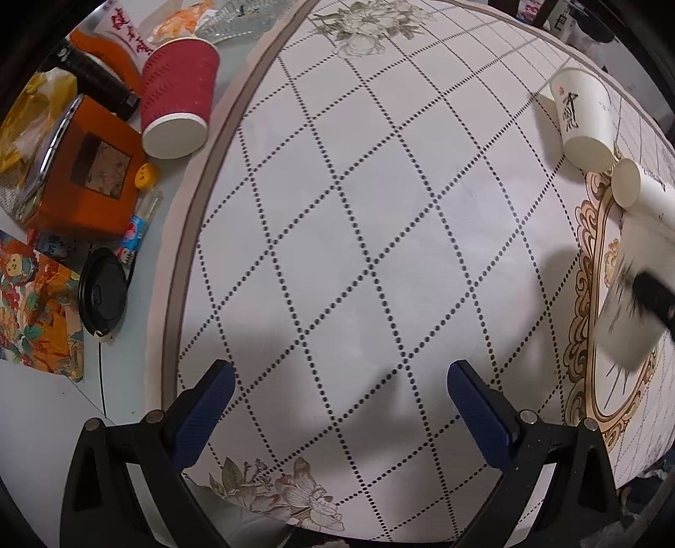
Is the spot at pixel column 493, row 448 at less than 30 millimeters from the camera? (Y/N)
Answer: N
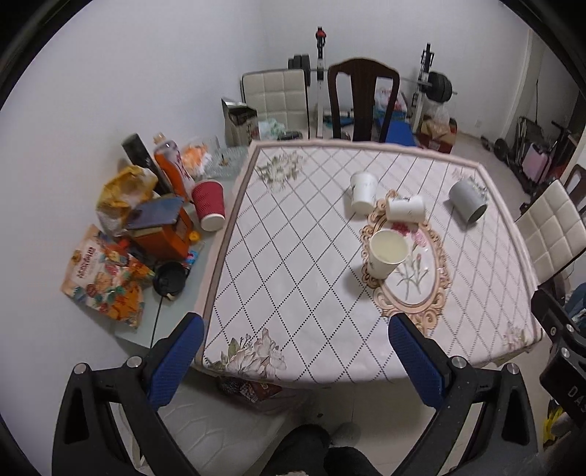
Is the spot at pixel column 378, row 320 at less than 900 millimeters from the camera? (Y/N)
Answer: Y
